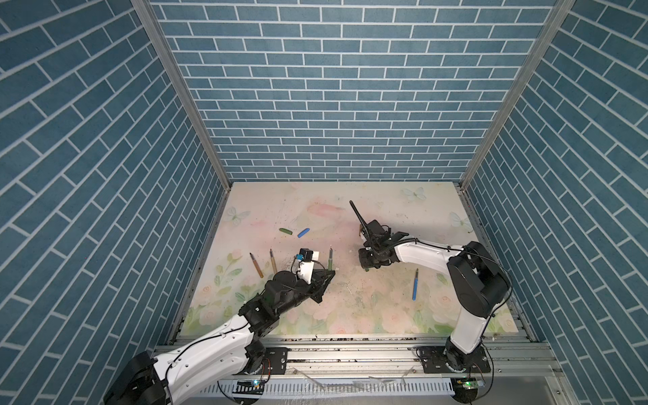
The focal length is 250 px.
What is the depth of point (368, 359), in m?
0.770
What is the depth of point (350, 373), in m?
0.737
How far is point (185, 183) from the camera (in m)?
0.935
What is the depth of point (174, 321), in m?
0.868
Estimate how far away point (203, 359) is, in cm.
48.0
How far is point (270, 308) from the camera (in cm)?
60.4
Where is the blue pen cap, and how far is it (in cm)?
(304, 231), 105.1 cm
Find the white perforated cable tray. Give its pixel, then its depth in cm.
(270, 388), 71.2 cm
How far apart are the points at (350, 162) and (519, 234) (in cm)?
72.6
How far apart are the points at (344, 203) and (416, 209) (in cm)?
33.3
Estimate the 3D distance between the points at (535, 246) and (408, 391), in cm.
61.8
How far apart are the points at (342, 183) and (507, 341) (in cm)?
88.0
